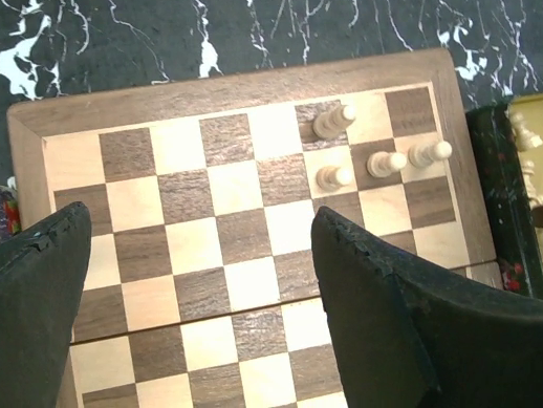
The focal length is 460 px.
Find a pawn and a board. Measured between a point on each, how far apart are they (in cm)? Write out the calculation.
Pawn: at (386, 162), depth: about 26.9 cm
Board: at (188, 158), depth: about 27.6 cm
Difference across the image: about 11.8 cm
Depth difference = 27.6 - 26.9 = 0.7 cm
Straight-line distance = sqrt(difference across the image^2 + depth difference^2) = sqrt(11.8^2 + 0.7^2) = 11.8 cm
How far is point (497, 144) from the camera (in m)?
0.28
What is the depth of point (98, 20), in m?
0.30
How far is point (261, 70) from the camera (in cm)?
28.7
